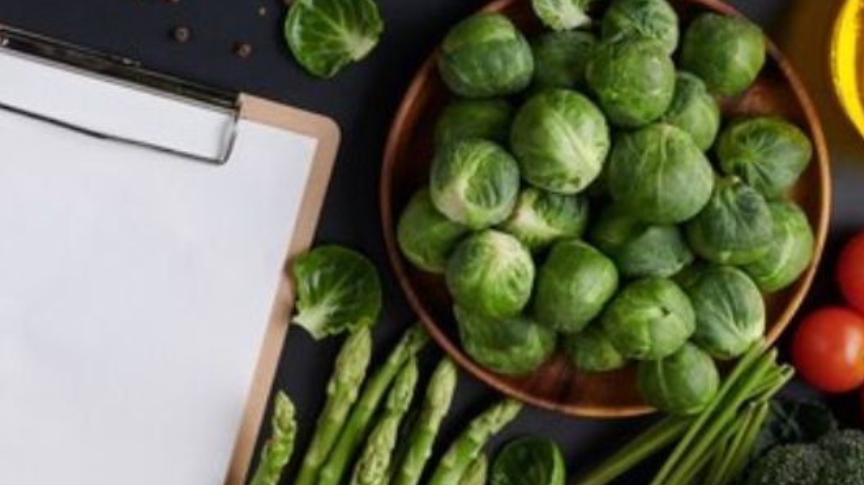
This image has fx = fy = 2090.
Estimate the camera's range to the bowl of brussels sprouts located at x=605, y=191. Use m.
0.741

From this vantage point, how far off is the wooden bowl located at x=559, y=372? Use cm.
76.8

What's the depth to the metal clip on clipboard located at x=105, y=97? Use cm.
77.2

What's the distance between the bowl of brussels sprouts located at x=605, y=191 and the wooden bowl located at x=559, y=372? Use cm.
7.3

